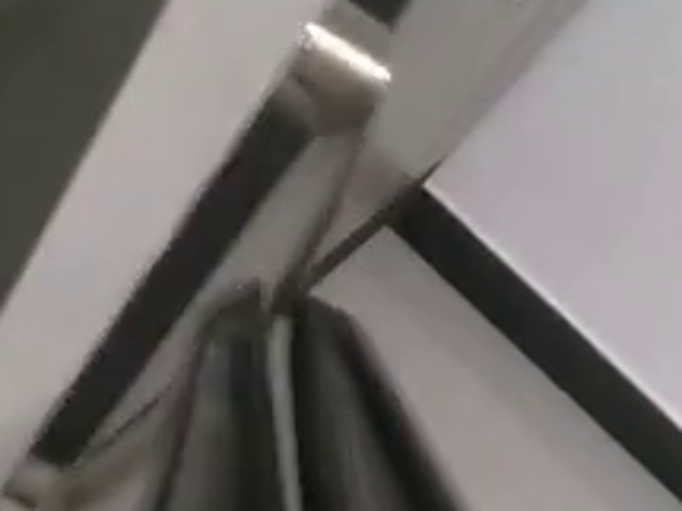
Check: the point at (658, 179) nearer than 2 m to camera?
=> Yes.
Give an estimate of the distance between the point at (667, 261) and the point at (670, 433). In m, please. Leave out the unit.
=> 0.22
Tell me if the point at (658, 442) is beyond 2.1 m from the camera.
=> No.
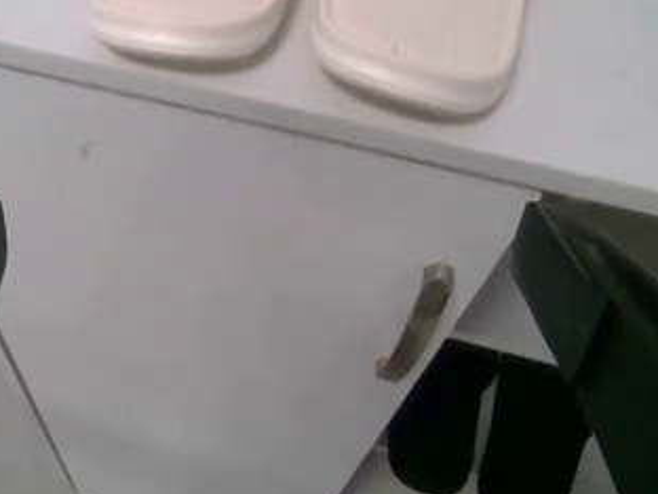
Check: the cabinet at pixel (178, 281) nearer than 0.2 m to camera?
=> No.
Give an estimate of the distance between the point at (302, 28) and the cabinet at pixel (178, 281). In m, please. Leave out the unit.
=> 0.15
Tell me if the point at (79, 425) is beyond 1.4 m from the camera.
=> No.
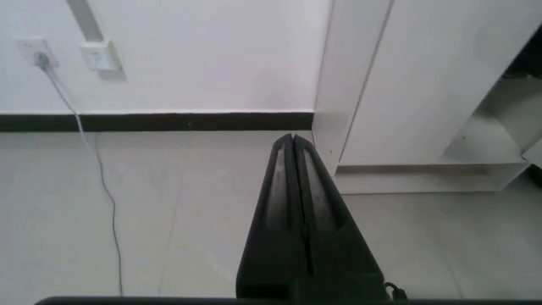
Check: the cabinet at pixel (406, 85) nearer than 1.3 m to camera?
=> Yes.
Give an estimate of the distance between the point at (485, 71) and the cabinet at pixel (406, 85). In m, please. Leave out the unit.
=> 0.15
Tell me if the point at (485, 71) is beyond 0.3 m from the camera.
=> Yes.
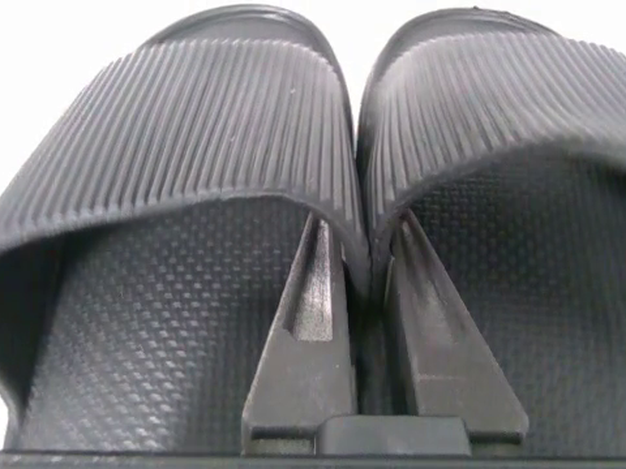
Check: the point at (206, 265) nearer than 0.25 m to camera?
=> Yes.
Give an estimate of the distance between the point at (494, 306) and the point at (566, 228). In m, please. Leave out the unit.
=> 0.04
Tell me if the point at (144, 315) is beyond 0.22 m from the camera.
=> No.
